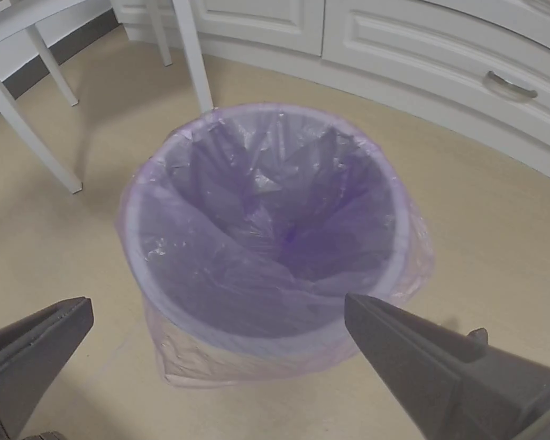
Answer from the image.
[request] From the viewpoint of this shot, is pixel (118, 119) under 10 inches away?
[reply] No
[request] What distance separates pixel (283, 202) from the camera?
[reply] Approximately 12.2 inches
[request] How far apart, point to point, are pixel (283, 202) and pixel (144, 228)?
[reply] Approximately 6.2 inches
[request] What is the distance between the camera and pixel (144, 228)?
[reply] Approximately 8.1 inches
[request] what depth is pixel (111, 136) at
[reply] Approximately 22.7 inches
